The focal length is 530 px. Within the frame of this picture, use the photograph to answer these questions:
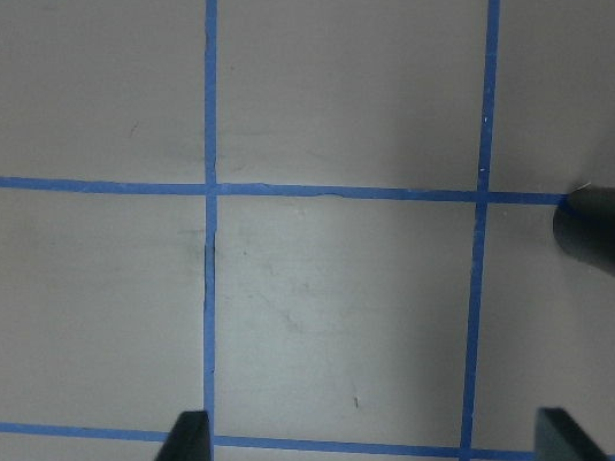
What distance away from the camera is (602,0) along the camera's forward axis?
0.436 meters

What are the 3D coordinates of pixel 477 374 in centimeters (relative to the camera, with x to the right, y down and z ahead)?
(15.6, 13.2, 48.3)

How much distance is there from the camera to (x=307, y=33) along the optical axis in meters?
0.460

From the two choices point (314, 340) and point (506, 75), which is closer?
point (506, 75)

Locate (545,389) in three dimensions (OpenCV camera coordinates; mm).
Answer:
(218, 146, 479)

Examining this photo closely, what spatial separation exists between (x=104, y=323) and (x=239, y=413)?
15.3 centimetres

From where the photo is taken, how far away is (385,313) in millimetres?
484

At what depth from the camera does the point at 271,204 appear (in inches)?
18.93

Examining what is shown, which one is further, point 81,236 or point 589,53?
point 81,236

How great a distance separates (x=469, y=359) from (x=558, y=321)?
0.086 metres

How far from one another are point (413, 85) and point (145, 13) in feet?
0.796

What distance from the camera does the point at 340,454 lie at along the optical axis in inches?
19.81

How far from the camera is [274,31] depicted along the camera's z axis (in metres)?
0.463

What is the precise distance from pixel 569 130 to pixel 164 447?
43.8 centimetres

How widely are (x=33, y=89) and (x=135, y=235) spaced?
0.158 metres

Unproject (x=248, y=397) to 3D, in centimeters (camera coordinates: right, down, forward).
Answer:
(-5.5, 15.7, 50.4)

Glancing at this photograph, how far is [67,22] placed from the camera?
477 mm

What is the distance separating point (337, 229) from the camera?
0.478 meters

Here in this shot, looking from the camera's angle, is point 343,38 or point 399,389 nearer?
point 343,38

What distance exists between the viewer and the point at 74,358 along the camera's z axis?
0.514 m

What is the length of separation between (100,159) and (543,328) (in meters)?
0.429
